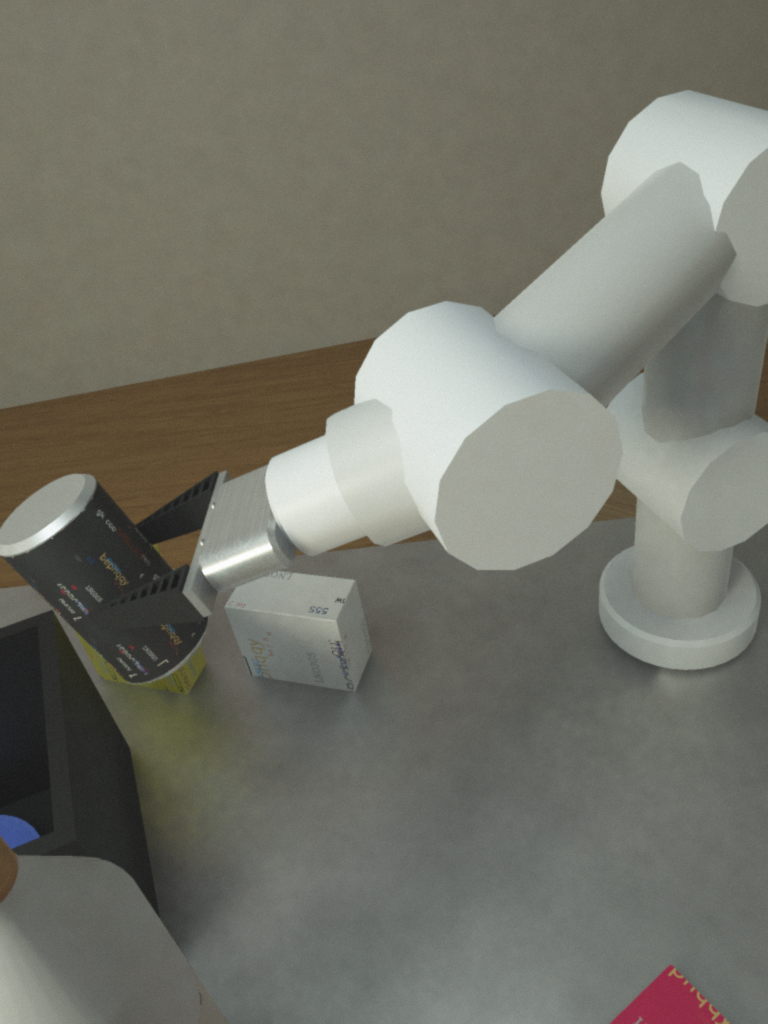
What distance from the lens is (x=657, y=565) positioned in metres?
0.676

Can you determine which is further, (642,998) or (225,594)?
(225,594)

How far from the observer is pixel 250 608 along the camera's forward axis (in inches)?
27.72

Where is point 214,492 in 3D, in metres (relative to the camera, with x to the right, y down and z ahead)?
(-0.102, -0.012, 0.509)

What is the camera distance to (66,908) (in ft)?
1.079

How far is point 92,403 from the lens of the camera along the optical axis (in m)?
2.949

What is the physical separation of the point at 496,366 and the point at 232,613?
15.67 inches

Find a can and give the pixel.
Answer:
(95, 571)

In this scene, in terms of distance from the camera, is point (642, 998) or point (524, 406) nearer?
point (524, 406)

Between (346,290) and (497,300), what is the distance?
0.536 m

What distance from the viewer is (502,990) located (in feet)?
1.751

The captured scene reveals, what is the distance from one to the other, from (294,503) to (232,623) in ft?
1.019

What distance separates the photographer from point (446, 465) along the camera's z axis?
375 mm

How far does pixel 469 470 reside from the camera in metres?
0.380

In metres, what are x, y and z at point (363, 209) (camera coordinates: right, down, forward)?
(-0.066, -0.976, 2.735)

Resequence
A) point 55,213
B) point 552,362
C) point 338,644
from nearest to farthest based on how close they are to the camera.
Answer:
point 552,362
point 338,644
point 55,213

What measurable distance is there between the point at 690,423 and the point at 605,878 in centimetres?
31.7

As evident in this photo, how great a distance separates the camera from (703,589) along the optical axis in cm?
67.7
